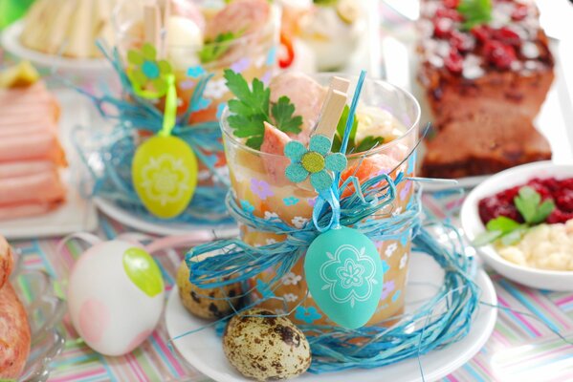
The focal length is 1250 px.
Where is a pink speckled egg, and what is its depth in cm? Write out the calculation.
Location: (115, 296)
Opposite edges: (112, 354), (118, 240)
Apparent size = √((118 - 112)² + (354 - 240)²) = 114 px
Actual size ≈ 4.6 cm
Depth = focal length × actual size / apparent size = 1250 × 4.6 / 114 = 50.4 cm
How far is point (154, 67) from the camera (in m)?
0.55
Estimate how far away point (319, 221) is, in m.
0.46
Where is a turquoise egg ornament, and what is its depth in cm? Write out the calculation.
Location: (344, 276)
Opposite edges: (333, 228), (356, 328)
Apparent size = √((356 - 333)² + (328 - 228)²) = 103 px
Actual size ≈ 3.6 cm
Depth = focal length × actual size / apparent size = 1250 × 3.6 / 103 = 43.7 cm
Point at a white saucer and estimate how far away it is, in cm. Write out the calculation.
Location: (161, 226)
Opposite edges: (98, 207), (237, 234)
Apparent size = √((237 - 98)² + (234 - 207)²) = 142 px
Actual size ≈ 6.6 cm
Depth = focal length × actual size / apparent size = 1250 × 6.6 / 142 = 58.1 cm
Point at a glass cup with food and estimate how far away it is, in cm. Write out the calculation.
Location: (297, 201)
Opposite edges: (313, 76), (330, 323)
Apparent size = √((330 - 313)² + (323 - 76)²) = 248 px
Actual size ≈ 9.4 cm
Depth = focal length × actual size / apparent size = 1250 × 9.4 / 248 = 47.4 cm
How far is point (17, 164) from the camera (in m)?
0.59
